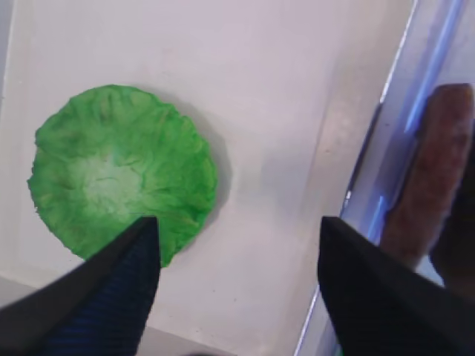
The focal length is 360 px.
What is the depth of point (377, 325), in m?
0.077
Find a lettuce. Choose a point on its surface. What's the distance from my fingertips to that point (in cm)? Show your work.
Where the fingertips would meet: at (238, 240), depth: about 12.2 cm
Lettuce: at (122, 170), depth: about 22.3 cm
Ahead = object depth - fingertip depth = 22.3 - 12.2 = 10.1 cm
Right of the fingertips: about -7.1 cm
Down from the fingertips: about -2.3 cm
Distance = sqrt(ahead^2 + right^2 + down^2) = sqrt(10.1^2 + (-7.1)^2 + (-2.3)^2) = 12.6 cm
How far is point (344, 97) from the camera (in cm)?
21.9
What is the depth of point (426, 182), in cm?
13.3
